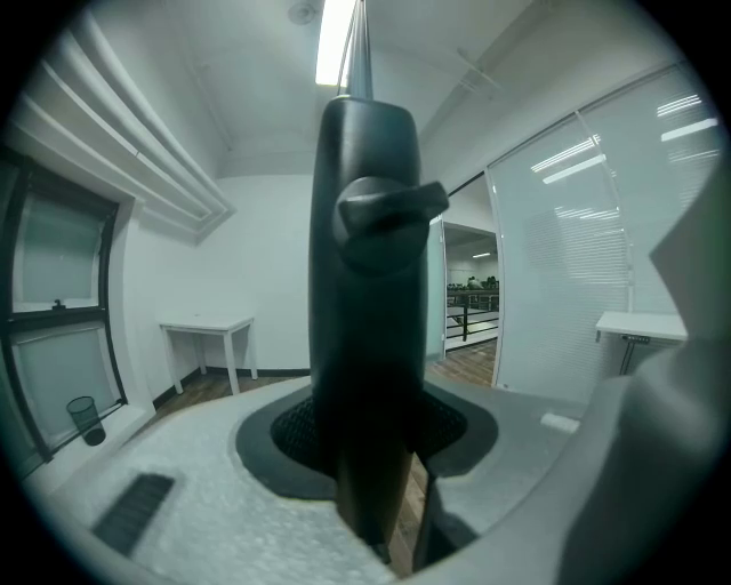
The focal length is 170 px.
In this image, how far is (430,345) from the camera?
7.427 feet

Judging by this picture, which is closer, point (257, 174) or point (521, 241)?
point (521, 241)

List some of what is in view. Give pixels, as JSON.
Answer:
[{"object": "black frame bar", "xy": [369, 264]}]

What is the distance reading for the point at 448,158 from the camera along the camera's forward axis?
78.44 inches

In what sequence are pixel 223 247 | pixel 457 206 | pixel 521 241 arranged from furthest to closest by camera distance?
pixel 457 206 > pixel 223 247 > pixel 521 241

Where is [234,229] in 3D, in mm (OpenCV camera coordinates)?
(-1589, -733, 1723)

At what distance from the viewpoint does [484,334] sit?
292.7 centimetres

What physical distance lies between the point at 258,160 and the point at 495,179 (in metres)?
2.934

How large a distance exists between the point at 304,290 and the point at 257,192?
4.579 feet

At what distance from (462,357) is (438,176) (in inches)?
109.56

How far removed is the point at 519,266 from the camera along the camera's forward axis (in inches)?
49.55

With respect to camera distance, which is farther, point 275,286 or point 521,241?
point 275,286

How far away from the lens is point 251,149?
1775mm

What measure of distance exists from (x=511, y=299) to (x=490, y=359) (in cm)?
128.0

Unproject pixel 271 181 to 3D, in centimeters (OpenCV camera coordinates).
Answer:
(-120.6, -138.0, 181.2)

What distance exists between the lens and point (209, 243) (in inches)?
64.70

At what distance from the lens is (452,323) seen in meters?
2.852

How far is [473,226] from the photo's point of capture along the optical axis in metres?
2.713
